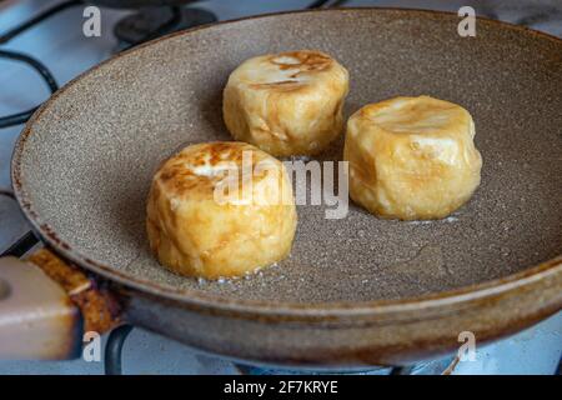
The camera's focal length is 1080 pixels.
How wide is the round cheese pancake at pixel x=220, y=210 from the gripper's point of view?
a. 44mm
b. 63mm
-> b
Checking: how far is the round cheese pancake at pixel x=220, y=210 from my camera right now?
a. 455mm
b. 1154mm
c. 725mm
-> a
